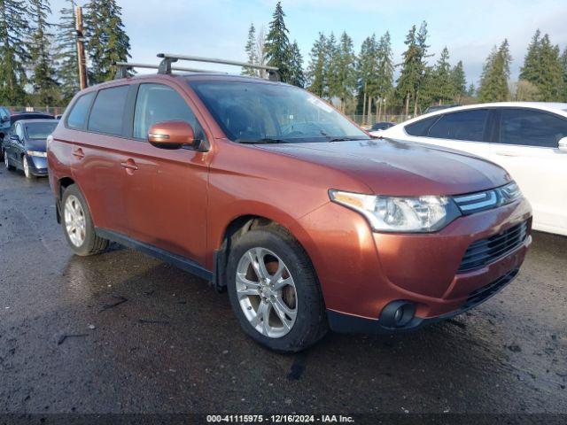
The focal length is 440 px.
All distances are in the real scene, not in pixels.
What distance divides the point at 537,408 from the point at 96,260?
4232 millimetres

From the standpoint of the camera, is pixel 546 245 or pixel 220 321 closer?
pixel 220 321

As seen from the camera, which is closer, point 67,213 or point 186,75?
point 186,75

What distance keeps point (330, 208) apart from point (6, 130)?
1708cm

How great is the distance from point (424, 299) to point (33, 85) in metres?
72.4

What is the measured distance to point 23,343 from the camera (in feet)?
9.95

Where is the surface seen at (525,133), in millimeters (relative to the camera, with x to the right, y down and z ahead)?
(2914, -953, 5293)

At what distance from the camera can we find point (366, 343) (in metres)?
3.04

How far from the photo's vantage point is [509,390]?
2.53 meters

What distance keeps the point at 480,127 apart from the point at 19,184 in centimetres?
1004

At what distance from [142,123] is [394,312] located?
267 centimetres

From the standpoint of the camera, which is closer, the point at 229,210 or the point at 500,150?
the point at 229,210

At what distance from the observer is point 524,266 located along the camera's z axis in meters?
4.64

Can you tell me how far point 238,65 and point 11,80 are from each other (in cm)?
6457

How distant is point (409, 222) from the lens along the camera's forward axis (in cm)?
234

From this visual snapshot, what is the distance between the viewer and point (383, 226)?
2328mm

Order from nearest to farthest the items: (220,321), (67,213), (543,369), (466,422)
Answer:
1. (466,422)
2. (543,369)
3. (220,321)
4. (67,213)

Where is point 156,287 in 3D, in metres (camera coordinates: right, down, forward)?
(-1.17, 0.69, 4.04)

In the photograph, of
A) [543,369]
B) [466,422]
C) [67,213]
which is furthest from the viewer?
[67,213]

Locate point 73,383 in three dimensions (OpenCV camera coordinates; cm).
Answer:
(-123, 100, 258)

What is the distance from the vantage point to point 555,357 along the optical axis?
2.88m

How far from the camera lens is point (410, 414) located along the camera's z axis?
232 cm

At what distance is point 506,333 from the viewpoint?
3195mm
